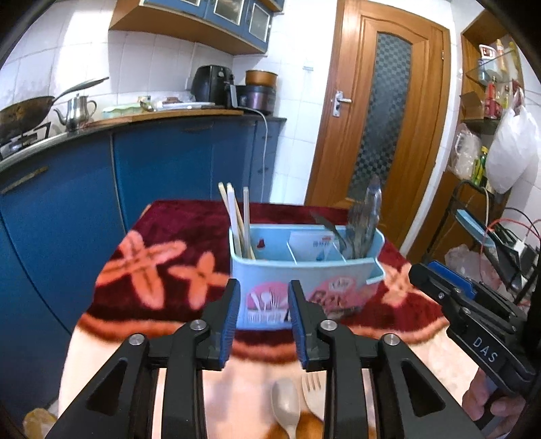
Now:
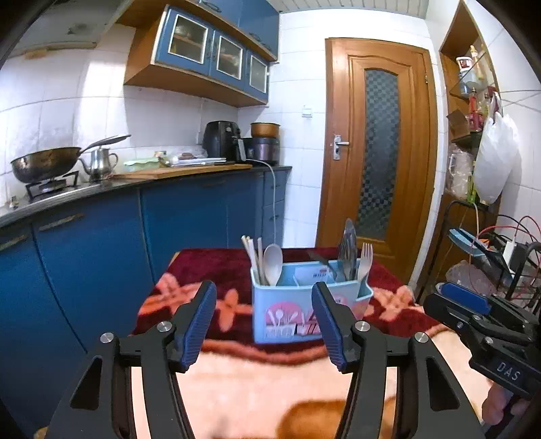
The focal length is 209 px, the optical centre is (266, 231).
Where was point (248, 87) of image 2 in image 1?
[247, 33]
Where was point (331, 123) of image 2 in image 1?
[334, 78]
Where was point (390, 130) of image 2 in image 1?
[397, 96]
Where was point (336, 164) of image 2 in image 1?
[335, 121]
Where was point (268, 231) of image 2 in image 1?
[256, 184]
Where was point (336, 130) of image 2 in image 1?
[339, 86]
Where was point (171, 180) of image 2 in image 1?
[149, 123]
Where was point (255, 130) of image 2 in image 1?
[250, 77]
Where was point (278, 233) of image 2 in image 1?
[266, 187]
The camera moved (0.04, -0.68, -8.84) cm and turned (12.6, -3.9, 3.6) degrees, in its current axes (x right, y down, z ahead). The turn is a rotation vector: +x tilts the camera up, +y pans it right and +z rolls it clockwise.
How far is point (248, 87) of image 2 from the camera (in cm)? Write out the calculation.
Same point in image 1: (247, 33)
Lens distortion: too large to triangulate
Depth by eye ≈ 120.9 cm
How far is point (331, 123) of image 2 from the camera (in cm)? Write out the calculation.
Same point in image 1: (334, 78)
Lens distortion: too large to triangulate
Depth by eye ≈ 127.4 cm
